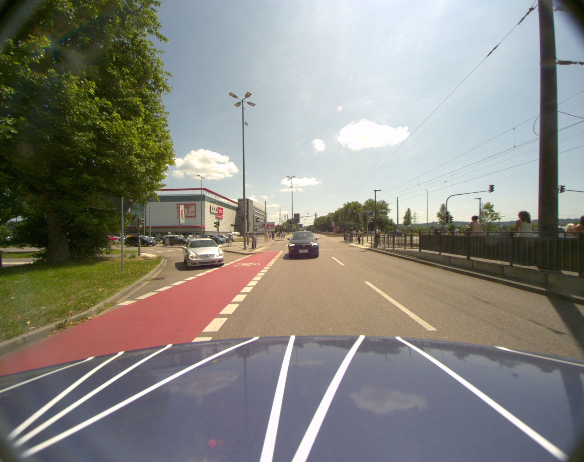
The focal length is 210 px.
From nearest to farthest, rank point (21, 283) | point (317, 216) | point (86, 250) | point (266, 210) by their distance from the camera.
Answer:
point (21, 283) → point (86, 250) → point (317, 216) → point (266, 210)

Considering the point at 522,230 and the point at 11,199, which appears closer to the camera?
the point at 522,230

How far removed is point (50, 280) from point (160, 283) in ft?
10.9

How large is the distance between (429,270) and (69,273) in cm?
1442

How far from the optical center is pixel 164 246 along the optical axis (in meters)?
31.2

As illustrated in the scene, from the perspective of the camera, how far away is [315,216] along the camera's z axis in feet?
175

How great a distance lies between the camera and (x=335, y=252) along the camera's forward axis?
15.6 metres

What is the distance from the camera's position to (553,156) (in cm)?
510

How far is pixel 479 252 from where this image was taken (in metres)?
6.70

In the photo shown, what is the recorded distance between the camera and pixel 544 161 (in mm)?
5164

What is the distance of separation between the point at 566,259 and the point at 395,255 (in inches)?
297

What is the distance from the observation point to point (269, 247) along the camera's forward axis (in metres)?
23.3

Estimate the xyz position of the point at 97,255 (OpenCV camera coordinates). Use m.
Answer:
(-11.26, 1.27, 11.78)

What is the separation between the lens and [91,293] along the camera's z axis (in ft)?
18.5

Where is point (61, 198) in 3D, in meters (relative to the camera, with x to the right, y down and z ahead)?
(-11.30, -1.69, 10.02)

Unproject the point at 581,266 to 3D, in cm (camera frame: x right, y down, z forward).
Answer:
(600, 68, 427)

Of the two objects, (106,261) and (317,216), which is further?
(317,216)

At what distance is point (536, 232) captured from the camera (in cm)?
604

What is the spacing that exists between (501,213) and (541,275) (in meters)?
47.6

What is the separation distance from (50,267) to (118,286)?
23.9 feet

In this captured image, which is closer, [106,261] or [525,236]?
[525,236]

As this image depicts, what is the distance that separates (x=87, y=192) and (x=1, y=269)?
6386 mm

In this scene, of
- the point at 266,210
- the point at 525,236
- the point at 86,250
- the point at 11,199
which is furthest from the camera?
the point at 266,210
